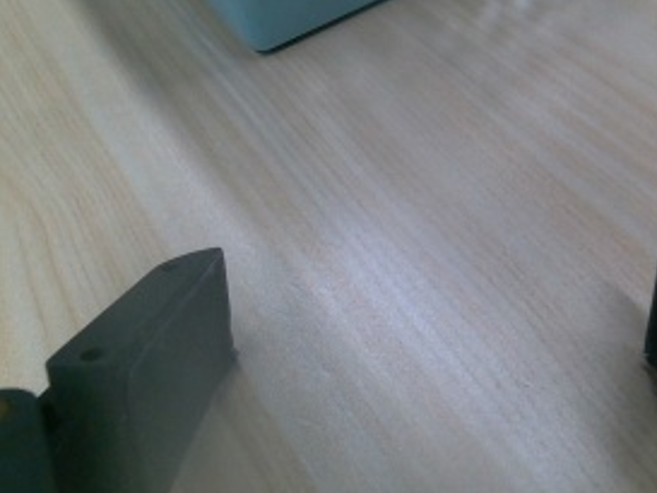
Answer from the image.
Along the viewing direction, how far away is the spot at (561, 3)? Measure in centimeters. 18.8 cm
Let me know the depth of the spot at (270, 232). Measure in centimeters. 15.7 cm
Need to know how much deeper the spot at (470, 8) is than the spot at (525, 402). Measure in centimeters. 7.2 cm
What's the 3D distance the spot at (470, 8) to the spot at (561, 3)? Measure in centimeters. 3.5 cm
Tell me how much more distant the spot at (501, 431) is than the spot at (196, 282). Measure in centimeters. 3.0 cm
